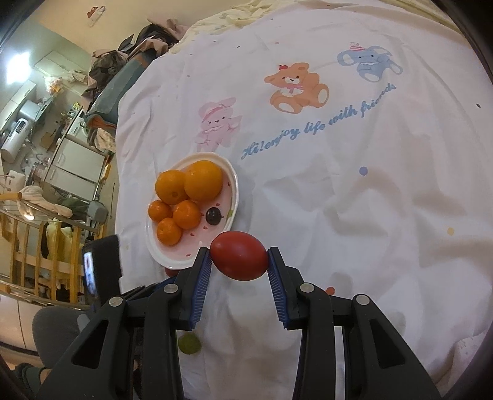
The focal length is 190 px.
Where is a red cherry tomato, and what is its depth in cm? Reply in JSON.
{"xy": [237, 253], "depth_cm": 10.8}
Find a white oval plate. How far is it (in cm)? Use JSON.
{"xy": [180, 256], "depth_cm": 27.6}
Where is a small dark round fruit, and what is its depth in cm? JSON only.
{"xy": [213, 215], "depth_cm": 27.3}
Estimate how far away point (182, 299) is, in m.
0.07
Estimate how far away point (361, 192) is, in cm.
17.8
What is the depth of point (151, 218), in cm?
30.8
